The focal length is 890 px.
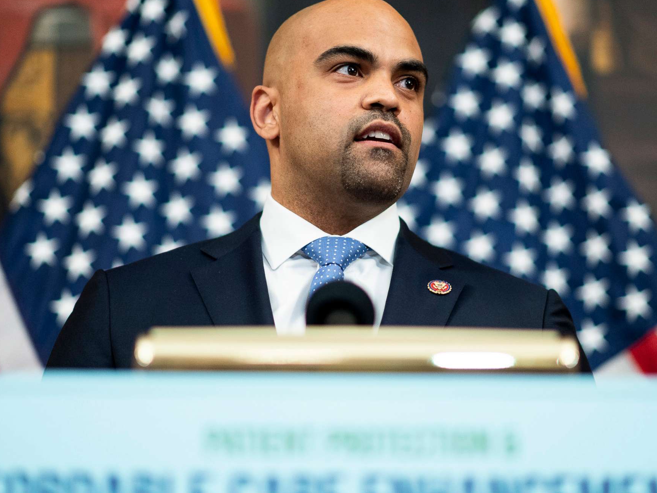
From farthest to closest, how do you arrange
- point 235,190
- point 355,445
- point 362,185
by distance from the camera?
point 235,190
point 362,185
point 355,445

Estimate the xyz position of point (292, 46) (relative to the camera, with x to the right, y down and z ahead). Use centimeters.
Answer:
(-11, -62, 276)

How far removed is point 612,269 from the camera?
4332mm

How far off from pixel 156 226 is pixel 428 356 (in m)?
3.34

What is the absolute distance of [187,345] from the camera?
1169mm

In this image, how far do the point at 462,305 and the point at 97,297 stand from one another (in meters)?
0.96

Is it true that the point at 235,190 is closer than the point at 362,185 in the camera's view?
No

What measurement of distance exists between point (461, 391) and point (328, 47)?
175 centimetres

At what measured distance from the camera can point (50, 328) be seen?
13.7ft

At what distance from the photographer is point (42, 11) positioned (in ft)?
15.3

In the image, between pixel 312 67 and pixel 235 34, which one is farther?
pixel 235 34

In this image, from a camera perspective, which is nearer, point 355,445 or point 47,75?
point 355,445

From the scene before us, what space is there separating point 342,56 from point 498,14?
2.32 m

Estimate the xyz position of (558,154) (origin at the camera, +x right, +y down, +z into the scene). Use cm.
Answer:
(116, -47, 450)

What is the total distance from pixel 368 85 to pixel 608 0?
274 centimetres

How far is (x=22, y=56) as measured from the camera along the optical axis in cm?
464

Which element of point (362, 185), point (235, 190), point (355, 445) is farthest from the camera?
point (235, 190)

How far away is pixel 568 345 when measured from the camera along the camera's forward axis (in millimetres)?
1186

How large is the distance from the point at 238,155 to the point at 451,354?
3.37m

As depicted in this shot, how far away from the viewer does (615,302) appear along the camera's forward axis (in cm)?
431

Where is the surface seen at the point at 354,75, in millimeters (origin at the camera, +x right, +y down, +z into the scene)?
(75, -497, 2595)

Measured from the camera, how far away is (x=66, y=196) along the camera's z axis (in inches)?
170

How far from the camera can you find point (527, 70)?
4.64 m
